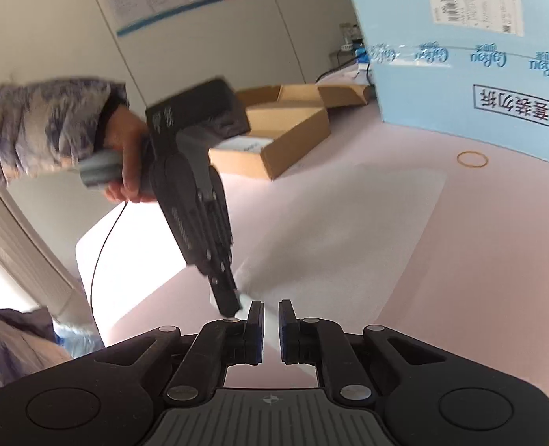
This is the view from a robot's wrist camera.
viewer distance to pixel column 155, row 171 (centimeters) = 20
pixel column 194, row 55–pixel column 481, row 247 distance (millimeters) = 1730
